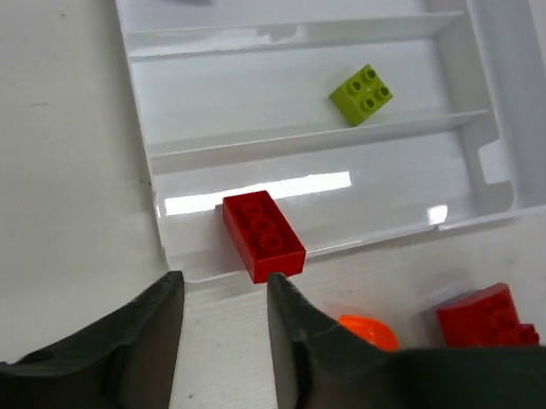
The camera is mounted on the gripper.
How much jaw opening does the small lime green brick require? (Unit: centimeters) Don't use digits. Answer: four centimetres
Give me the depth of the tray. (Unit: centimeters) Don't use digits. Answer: thirty centimetres
